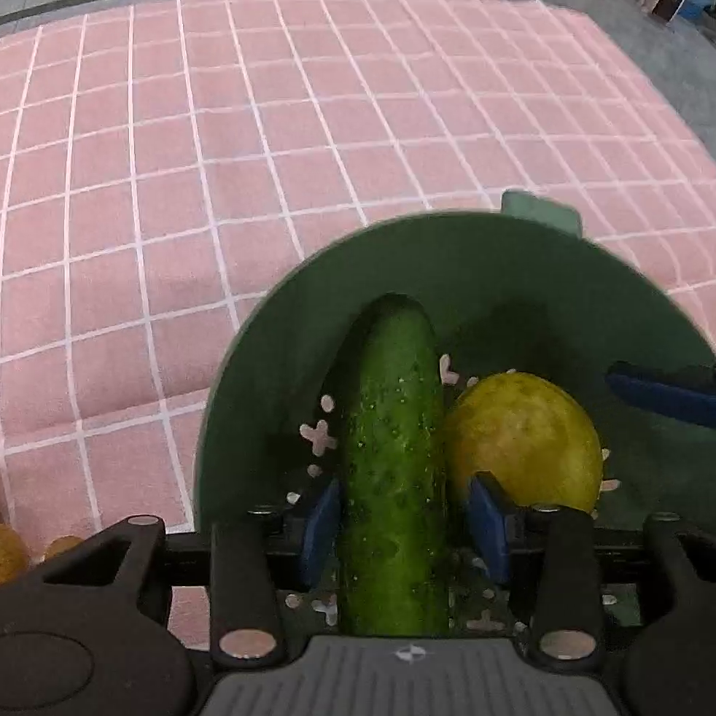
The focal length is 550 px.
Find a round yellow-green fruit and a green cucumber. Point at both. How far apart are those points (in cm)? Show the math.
Round yellow-green fruit: at (522, 439), depth ~ 16.4 cm
Green cucumber: at (394, 453), depth ~ 15.7 cm
Difference in the image plane ~ 3.9 cm
Depth difference = 16.4 - 15.7 = 0.7 cm
Straight-line distance = sqrt(difference in the image plane**2 + depth difference**2) = sqrt(3.9**2 + 0.7**2) = 4.0 cm
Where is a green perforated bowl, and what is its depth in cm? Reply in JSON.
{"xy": [553, 264], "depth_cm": 19.9}
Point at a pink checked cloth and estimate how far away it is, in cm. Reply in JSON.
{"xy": [189, 162], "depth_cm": 26.4}
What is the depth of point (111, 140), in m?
0.26
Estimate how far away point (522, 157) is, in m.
0.33
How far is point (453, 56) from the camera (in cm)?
36.6
